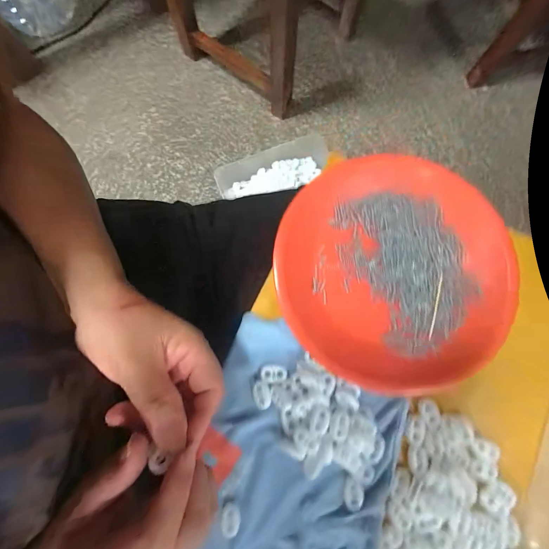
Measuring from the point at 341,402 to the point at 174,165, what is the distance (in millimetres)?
861

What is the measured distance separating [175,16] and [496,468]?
1345 mm

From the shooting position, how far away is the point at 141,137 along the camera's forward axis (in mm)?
875

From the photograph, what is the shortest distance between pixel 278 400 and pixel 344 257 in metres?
0.14

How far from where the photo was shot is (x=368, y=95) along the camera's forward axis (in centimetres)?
88.8

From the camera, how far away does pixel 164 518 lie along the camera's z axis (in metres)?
0.14

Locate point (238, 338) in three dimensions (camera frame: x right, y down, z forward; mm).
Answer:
(-32, 57, 240)

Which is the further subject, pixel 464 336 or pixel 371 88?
pixel 371 88

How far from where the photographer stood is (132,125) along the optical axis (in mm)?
881

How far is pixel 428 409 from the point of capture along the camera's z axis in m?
0.22

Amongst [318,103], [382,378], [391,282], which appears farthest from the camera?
[318,103]

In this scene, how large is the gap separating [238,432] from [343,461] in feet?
0.28

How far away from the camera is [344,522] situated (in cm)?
21.3

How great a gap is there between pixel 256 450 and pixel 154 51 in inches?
48.26

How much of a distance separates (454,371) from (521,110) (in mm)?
1074

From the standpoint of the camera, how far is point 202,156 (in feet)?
2.79

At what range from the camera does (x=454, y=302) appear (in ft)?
0.75

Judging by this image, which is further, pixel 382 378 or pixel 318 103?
pixel 318 103

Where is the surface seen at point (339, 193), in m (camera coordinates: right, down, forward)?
(0.059, -0.074, 0.245)

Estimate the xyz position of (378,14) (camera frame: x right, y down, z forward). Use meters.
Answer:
(0.353, -0.886, 0.922)

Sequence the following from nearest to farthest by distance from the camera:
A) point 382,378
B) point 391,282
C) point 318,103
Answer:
point 382,378 < point 391,282 < point 318,103

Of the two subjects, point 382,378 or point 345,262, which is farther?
point 345,262

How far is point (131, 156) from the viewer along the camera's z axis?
2.835ft
